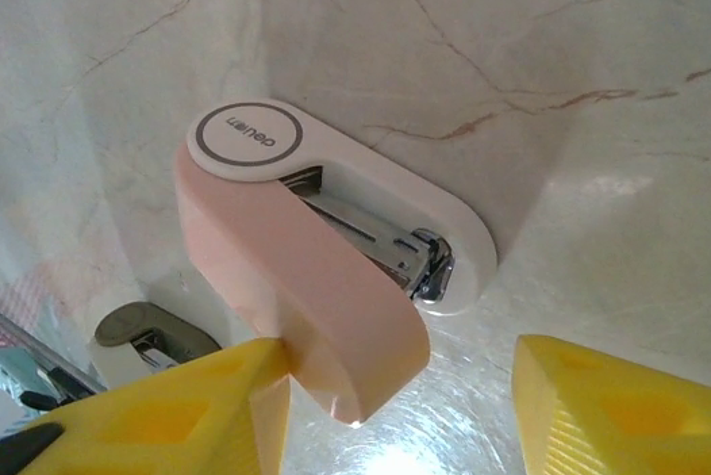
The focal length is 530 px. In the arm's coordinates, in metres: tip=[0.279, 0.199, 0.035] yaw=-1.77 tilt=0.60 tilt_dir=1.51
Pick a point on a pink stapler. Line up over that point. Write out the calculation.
Pink stapler: pixel (321, 240)
Where the gripper would land: (399, 364)
Error right in the image ≈ -0.017 m
Error up in the image ≈ 0.020 m
Image right, in the arm's axes = (cos(yaw), sin(yaw)) = (cos(-1.77), sin(-1.77)) = (-0.198, -0.980)
Image up, in the arm's axes = (-sin(yaw), cos(yaw)) = (0.980, -0.198)
Move = error right × image right + error up × image up = -0.017 × (-0.198, -0.980) + 0.020 × (0.980, -0.198) = (0.023, 0.013) m
Goal = tip + move = (0.279, 0.199) + (0.023, 0.013) = (0.302, 0.212) m
Distance to move = √(0.023² + 0.013²) = 0.026 m
Lined up before moving (within 0.02 m)? 0.026 ≥ 0.02, so no
